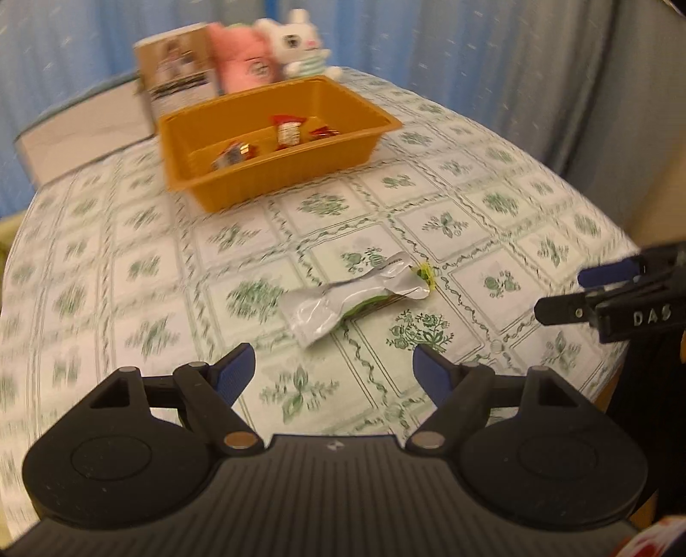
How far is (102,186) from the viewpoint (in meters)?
0.387

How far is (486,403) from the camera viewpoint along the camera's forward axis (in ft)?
0.252

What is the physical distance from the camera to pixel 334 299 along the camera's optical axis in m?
0.240

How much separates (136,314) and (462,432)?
0.925ft

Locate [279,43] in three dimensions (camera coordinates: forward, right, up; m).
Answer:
(0.485, -0.104, 0.428)

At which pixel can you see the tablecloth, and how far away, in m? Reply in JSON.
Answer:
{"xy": [129, 257], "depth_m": 0.295}

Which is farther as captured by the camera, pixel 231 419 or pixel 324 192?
pixel 324 192

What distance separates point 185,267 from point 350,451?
0.276 meters

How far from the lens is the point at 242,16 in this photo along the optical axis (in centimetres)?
55.8

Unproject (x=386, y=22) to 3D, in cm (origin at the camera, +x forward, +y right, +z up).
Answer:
(70.5, 14.9, 71.5)

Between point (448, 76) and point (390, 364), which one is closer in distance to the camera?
point (390, 364)

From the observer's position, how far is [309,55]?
20.46 inches

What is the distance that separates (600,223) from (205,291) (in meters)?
0.501

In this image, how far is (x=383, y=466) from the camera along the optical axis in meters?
0.053

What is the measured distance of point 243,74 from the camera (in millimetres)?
503

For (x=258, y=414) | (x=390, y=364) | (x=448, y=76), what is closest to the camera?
(x=258, y=414)

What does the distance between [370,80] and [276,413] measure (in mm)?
703

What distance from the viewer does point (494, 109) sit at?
3.308 ft
